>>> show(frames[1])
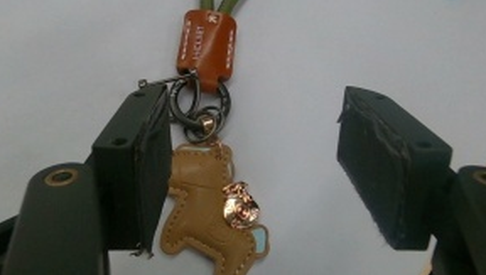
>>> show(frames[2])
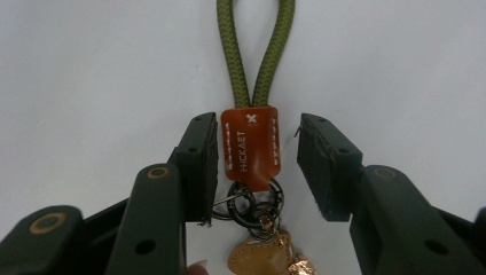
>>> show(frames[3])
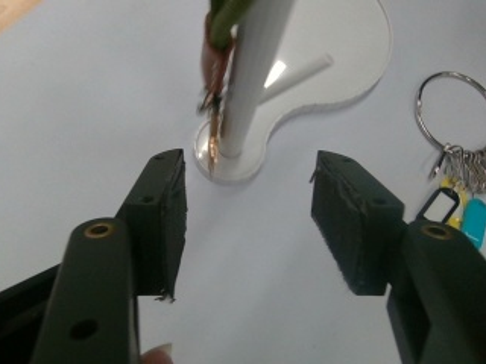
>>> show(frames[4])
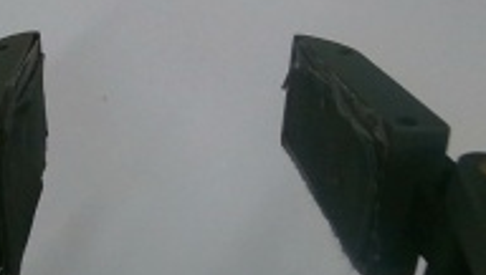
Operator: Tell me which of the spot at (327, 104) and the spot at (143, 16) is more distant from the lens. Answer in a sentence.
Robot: The spot at (143, 16) is deeper.
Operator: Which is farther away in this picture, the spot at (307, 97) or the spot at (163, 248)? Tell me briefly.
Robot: the spot at (163, 248)
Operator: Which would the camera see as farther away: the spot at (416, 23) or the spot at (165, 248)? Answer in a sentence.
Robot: The farther one is the spot at (416, 23).
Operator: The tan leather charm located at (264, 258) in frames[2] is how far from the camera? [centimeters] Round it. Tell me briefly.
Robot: Roughly 13cm from the viewpoint.
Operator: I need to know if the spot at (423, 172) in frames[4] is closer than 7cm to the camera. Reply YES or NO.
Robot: NO
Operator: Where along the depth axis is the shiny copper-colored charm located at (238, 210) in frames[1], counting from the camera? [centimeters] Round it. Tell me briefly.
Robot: Close to 15cm.
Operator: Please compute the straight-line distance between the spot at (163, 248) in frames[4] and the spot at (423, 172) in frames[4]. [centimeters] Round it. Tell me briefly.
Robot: About 11cm apart.
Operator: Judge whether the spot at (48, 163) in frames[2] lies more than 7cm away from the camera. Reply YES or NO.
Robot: YES
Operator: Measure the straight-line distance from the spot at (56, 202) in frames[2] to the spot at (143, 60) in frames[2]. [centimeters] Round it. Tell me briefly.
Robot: Looks like 8cm.
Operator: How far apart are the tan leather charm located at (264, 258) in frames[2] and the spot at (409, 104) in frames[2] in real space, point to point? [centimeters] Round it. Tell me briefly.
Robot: About 11cm.
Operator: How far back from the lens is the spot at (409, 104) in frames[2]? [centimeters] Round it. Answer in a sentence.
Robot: It's 12cm away.
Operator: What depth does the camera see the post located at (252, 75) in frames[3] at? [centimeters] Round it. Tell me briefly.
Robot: 16cm.
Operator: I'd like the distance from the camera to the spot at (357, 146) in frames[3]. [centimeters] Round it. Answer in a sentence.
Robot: The spot at (357, 146) in frames[3] sits about 30cm away.
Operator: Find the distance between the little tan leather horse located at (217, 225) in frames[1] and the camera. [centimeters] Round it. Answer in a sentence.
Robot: The depth is 15cm.
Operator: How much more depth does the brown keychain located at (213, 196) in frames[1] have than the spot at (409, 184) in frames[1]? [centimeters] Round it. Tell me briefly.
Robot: Close to 7cm.
